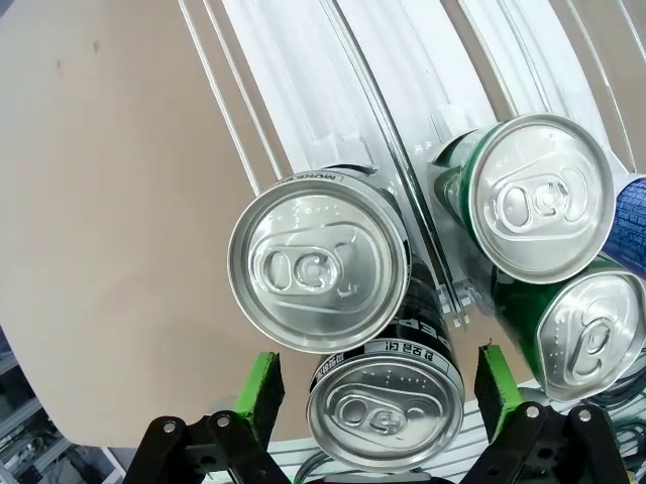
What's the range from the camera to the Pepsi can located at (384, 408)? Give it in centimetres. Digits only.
11.3

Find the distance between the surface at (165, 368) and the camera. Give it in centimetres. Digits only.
31.5

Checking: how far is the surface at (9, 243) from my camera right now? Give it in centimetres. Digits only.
33.1

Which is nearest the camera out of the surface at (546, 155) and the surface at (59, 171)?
surface at (546, 155)

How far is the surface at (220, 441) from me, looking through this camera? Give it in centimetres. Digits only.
8.8

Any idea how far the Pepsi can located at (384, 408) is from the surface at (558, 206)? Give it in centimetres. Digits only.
8.5

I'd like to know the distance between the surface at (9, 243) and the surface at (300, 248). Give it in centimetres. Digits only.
44.1

